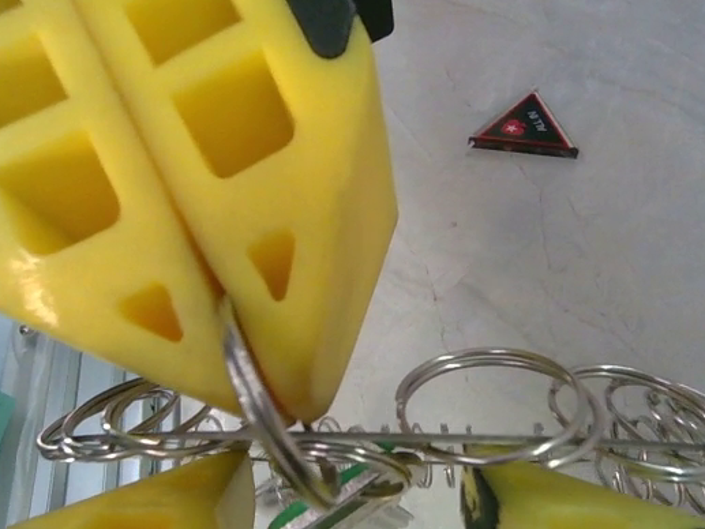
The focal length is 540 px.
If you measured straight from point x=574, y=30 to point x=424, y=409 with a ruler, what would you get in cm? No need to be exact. 33
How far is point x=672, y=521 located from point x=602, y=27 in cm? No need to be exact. 44
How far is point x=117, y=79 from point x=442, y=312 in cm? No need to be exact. 26
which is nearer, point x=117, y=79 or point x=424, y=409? point x=117, y=79
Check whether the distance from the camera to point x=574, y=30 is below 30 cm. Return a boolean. False
